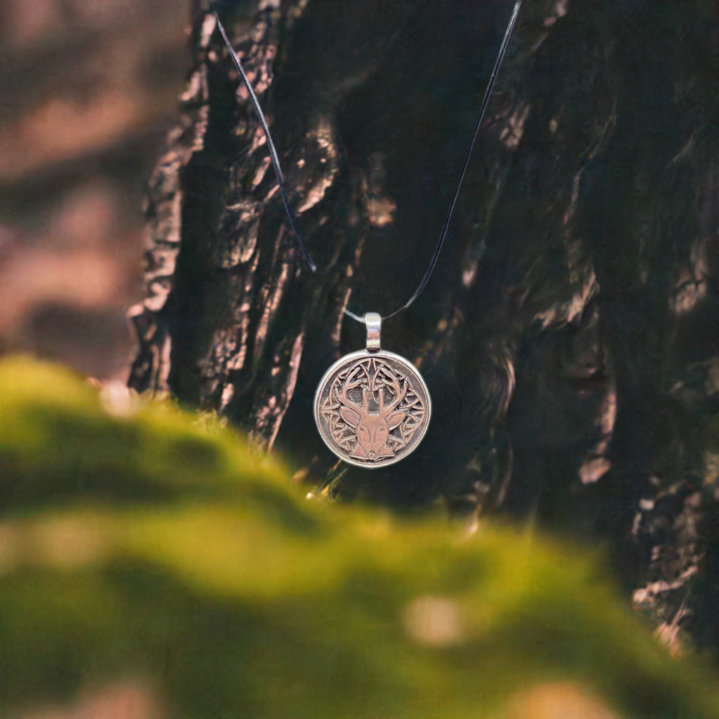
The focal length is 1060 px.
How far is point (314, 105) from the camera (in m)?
0.26
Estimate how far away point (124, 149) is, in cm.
25.6
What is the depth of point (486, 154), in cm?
26.0
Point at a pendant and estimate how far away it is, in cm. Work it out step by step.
Location: (371, 404)
Edges: (370, 469), (375, 313)
Apparent span = √((375 - 370)² + (469 - 313)²) = 156 px
Physical span ≈ 3.8 cm
Depth = focal length · physical span / apparent span = 1060 · 3.8 / 156 = 25.8 cm
